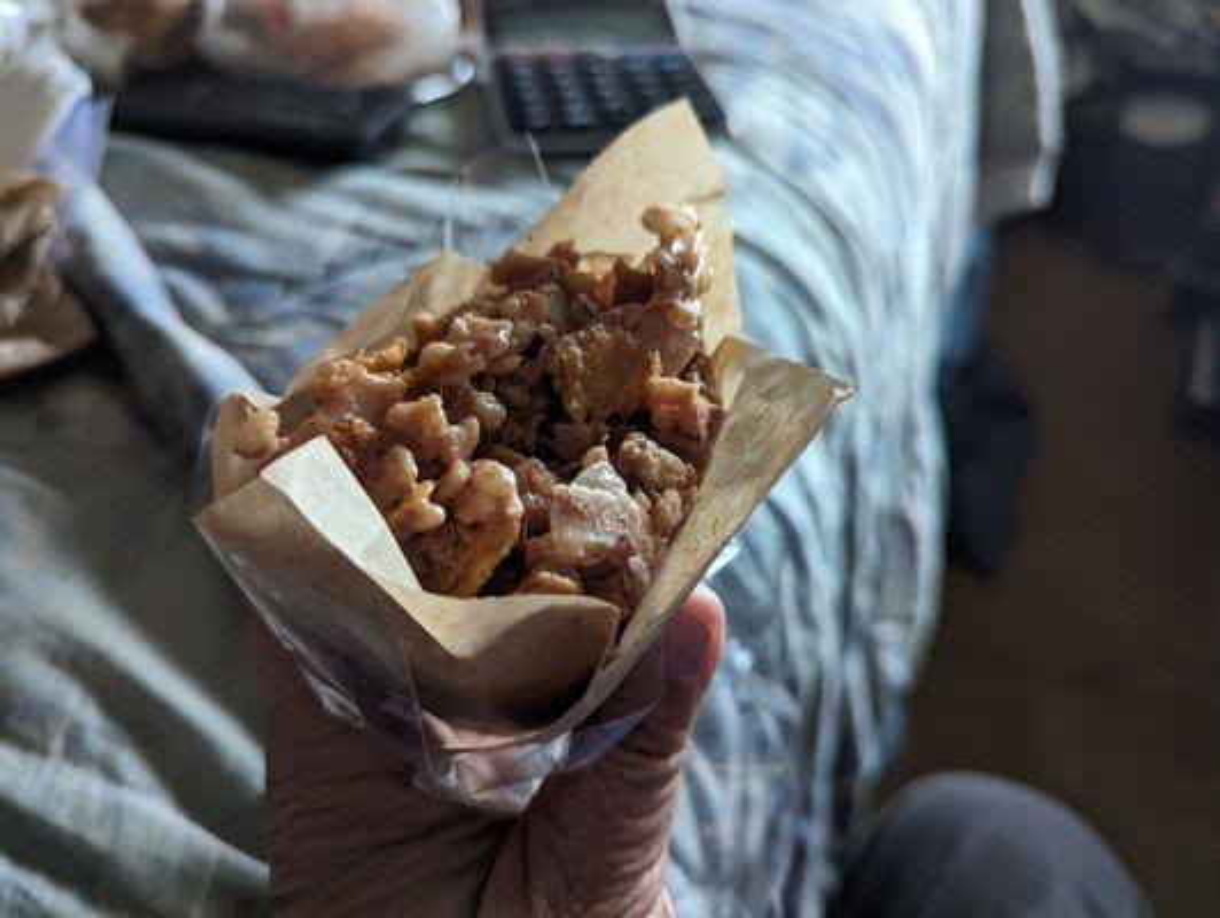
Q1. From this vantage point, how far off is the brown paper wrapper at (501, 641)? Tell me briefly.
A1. Looking through the camera, the brown paper wrapper at (501, 641) is about 321 millimeters away.

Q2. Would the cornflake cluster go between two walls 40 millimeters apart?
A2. no

